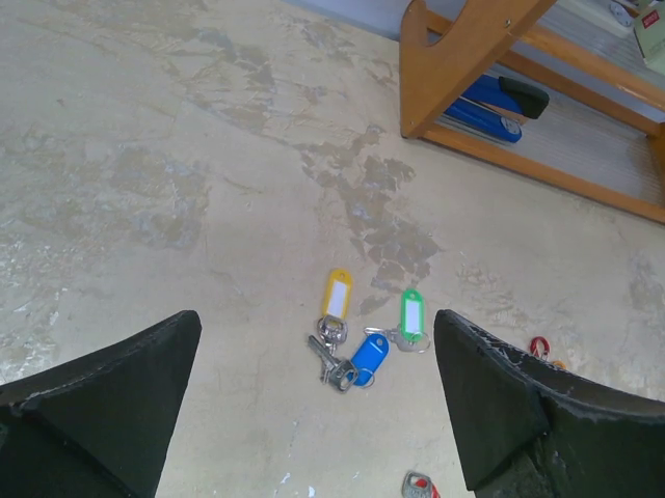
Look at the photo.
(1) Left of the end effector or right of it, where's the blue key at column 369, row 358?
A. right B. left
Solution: A
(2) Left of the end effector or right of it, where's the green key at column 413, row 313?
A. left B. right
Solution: B
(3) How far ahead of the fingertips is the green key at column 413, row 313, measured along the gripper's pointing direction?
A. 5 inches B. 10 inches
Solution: A
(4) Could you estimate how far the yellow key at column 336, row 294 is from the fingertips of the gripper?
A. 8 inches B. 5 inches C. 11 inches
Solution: A
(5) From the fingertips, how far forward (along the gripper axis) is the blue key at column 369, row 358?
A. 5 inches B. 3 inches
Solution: B
